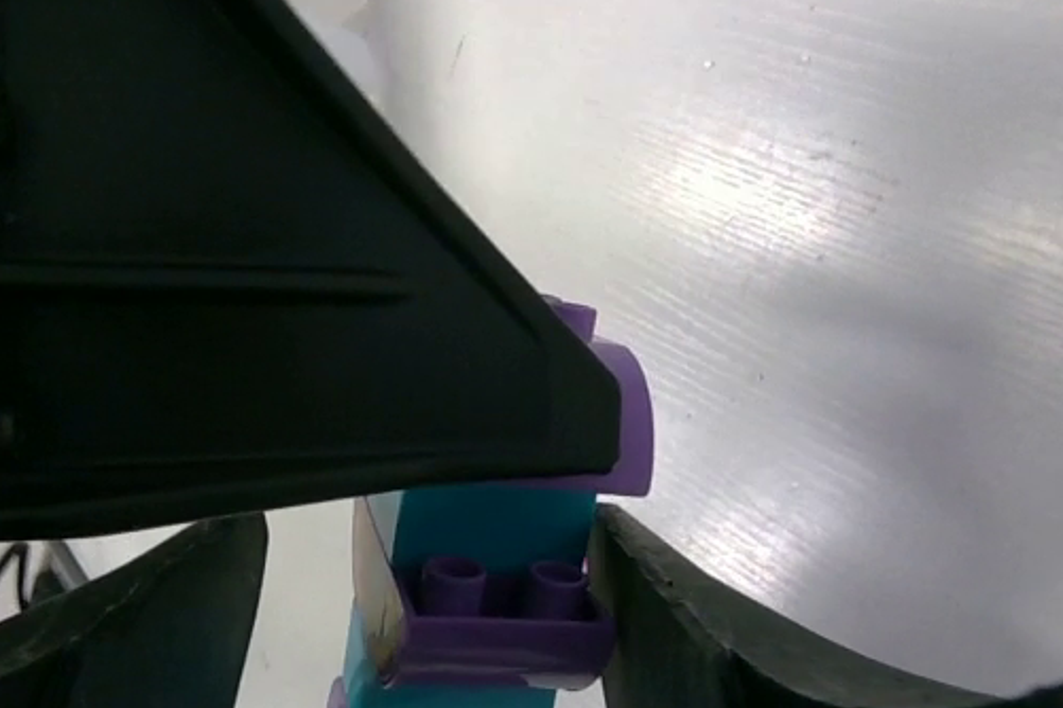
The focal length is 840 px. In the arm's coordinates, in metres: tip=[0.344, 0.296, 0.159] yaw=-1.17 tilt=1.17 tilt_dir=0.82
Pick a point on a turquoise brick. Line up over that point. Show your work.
Turquoise brick: at (508, 528)
Spot straight below the gripper: (421, 520)
Error right in the picture ≈ 0.028 m
Error up in the picture ≈ -0.001 m
Picture right, in the arm's axes = (cos(yaw), sin(yaw)) = (cos(-1.17), sin(-1.17)) = (0.390, -0.921)
Picture up, in the arm's axes = (-sin(yaw), cos(yaw)) = (0.921, 0.390)
Move = error right * picture right + error up * picture up = 0.028 * (0.390, -0.921) + (-0.001) * (0.921, 0.390) = (0.010, -0.026) m
Goal = tip + move = (0.344, 0.296) + (0.010, -0.026) = (0.354, 0.270) m
Length of the move = sqrt(0.010^2 + (-0.026)^2) = 0.028 m
Already lined up (within 0.02 m)? 0.028 >= 0.02, so no
